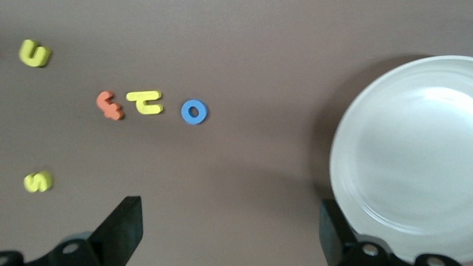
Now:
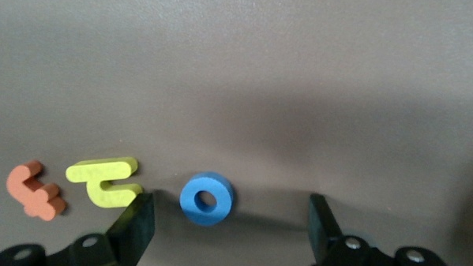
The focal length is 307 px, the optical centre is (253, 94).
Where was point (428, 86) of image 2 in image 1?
[298, 61]
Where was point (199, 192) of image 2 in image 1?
[191, 107]
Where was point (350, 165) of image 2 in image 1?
[263, 97]
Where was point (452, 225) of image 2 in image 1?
[310, 128]
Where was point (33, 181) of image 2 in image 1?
[109, 99]
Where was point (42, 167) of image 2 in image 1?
[113, 94]
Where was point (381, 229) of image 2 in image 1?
[277, 130]
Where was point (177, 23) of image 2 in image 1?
[184, 26]
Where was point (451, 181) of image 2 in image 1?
[309, 107]
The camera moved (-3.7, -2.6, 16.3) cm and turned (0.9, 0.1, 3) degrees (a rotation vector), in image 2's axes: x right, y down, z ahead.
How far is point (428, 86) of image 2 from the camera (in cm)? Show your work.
Match in image 1: (298, 61)
Lens distortion: small
Corrected for the turn = (298, 61) rotated by (-0.9, -0.1, -3) degrees = (296, 64)
Parallax in x = 296 - 428 = -132 px
Pixels from centre = 296 - 253 = 43 px
Depth = (focal length × move right - pixels from centre × move ahead) / parallax = (307 × (-3.7) - 43 × 16.3) / (-132) = (-1135.9 - 700.9) / (-132) = -1836.8 / (-132) = 13.9 cm
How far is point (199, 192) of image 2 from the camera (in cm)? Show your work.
Match in image 1: (191, 107)
Lens distortion: small
Corrected for the turn = (191, 107) rotated by (-0.9, -0.1, -3) degrees = (191, 115)
Parallax in y = 115 - 192 = -77 px
Pixels from centre = 115 - 94 = 21 px
Depth = (focal length × move down - pixels from centre × move ahead) / parallax = (307 × (-2.6) - 21 × 16.3) / (-77) = (-798.2 - 342.3) / (-77) = -1140.5 / (-77) = 14.8 cm
